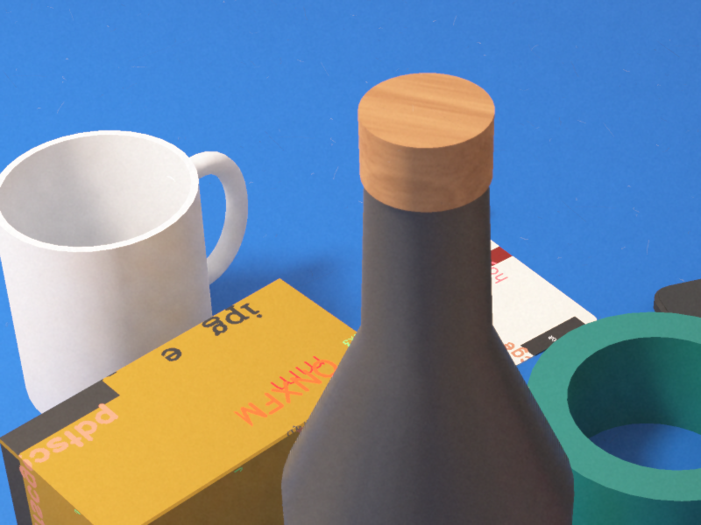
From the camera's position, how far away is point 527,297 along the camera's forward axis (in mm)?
803

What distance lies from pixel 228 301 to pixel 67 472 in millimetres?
206

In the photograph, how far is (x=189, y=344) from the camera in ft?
2.190

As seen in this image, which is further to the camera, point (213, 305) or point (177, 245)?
point (213, 305)

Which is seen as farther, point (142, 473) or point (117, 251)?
point (117, 251)

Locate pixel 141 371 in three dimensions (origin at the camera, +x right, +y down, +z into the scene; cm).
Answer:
(-7.8, 4.1, 65.6)

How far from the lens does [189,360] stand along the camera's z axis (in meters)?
0.660

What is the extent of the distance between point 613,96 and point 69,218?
1.056 ft

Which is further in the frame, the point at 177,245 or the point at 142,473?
the point at 177,245

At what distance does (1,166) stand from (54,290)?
0.223m

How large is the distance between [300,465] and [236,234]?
13.79 inches

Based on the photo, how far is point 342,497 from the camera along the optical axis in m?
0.427

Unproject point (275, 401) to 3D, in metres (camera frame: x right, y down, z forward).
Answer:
(-0.027, 0.051, 0.641)

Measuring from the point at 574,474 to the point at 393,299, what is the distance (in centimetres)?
27.0

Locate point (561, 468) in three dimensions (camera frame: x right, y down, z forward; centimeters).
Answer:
(5.4, 5.2, 44.4)

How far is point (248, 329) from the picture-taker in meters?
0.673

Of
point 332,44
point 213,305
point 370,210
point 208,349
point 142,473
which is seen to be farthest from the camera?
point 332,44

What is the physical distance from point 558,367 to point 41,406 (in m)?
0.222

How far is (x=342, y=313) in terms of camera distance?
799 millimetres

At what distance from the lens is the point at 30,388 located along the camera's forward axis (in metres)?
0.751

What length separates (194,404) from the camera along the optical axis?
641 mm

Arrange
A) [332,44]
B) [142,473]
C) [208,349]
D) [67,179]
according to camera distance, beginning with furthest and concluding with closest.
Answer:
1. [332,44]
2. [67,179]
3. [208,349]
4. [142,473]

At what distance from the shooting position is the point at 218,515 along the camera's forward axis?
0.621m
